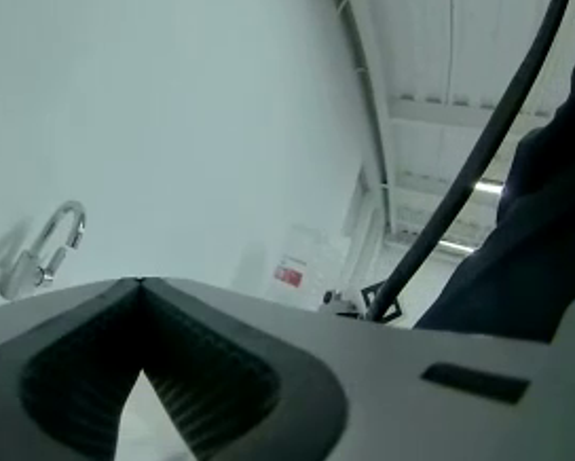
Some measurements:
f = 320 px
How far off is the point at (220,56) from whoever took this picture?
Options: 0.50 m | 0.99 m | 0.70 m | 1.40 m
0.99 m
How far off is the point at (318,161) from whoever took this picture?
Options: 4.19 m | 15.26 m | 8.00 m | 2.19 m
2.19 m
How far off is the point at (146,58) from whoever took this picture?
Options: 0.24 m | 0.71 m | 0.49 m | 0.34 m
0.71 m
